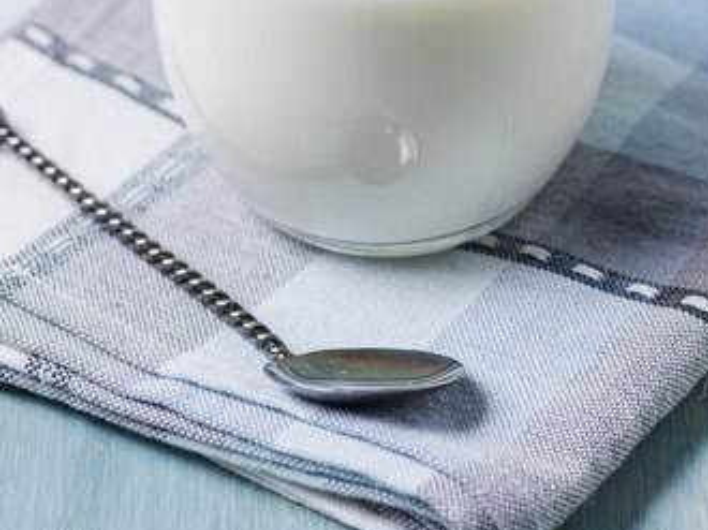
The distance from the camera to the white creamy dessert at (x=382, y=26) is five hundred thirty-five millimetres.
